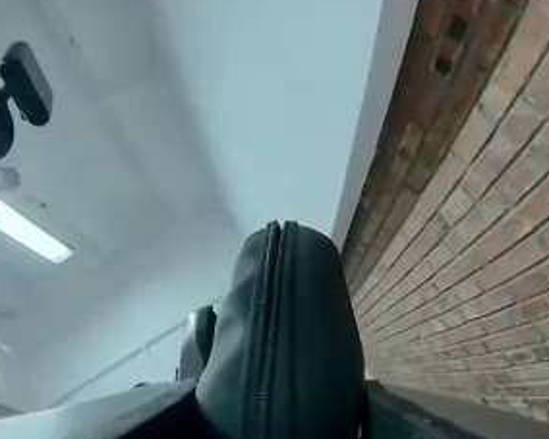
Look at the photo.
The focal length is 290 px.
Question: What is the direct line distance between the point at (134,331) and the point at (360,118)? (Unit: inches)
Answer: ~114.7 in

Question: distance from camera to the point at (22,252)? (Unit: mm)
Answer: It's 2294 mm away.

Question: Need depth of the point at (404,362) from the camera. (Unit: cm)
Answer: Roughly 133.8 cm.

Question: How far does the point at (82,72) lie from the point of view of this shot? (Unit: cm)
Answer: It's roughly 156.1 cm from the lens.

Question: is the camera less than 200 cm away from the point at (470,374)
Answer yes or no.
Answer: yes

